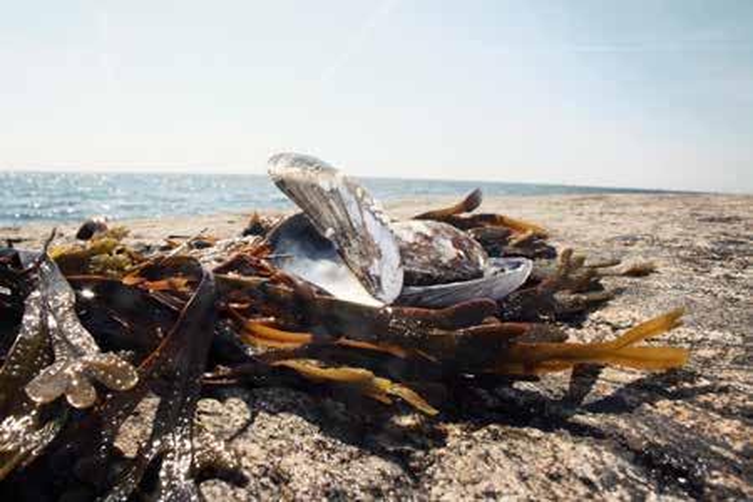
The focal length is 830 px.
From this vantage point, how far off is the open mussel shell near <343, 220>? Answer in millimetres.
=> roughly 330 mm
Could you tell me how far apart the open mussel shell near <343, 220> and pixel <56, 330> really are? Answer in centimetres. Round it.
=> roughly 12 cm
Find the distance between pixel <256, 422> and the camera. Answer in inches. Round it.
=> roughly 10 in
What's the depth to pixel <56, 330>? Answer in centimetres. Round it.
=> roughly 26 cm
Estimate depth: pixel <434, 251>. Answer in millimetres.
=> roughly 339 mm
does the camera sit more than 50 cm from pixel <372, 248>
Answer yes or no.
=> no
